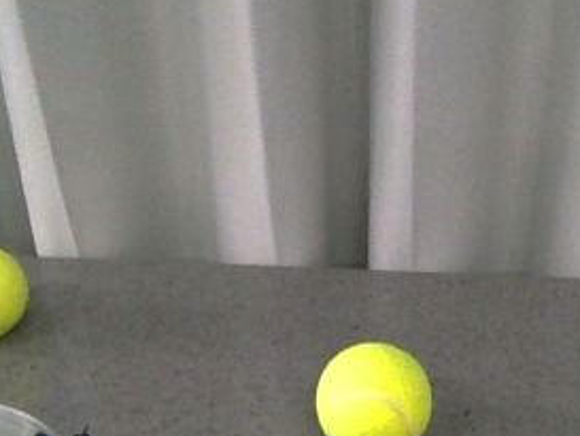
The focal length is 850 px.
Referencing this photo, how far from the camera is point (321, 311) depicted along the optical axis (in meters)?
0.64

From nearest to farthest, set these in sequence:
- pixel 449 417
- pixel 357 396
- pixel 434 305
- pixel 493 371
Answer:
pixel 357 396 → pixel 449 417 → pixel 493 371 → pixel 434 305

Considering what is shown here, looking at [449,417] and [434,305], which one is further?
[434,305]

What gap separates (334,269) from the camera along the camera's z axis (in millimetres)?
732

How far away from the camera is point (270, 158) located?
65.1 cm

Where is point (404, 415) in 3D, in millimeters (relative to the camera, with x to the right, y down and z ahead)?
(64, 110, 462)

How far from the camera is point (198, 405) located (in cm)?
54.4

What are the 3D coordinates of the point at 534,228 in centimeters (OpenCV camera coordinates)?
(20.5, 0.9, 69.3)

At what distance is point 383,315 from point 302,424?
139 millimetres

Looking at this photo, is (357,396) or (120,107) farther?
(120,107)

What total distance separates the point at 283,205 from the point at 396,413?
25.6 centimetres

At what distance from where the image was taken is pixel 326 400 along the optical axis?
0.48 m

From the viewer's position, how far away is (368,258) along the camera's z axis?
0.71m

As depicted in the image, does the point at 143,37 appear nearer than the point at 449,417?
No

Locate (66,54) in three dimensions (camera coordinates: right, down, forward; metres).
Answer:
(-0.160, -0.118, 0.640)

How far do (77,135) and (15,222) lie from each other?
0.422ft

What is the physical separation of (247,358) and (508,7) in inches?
12.18

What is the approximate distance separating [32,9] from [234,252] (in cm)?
24.0

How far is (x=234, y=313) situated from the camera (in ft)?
2.10

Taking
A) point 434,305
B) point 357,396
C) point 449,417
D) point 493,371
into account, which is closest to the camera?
point 357,396

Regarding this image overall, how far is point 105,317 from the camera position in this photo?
0.65m

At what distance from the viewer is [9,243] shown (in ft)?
2.52

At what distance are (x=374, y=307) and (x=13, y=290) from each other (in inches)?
10.21
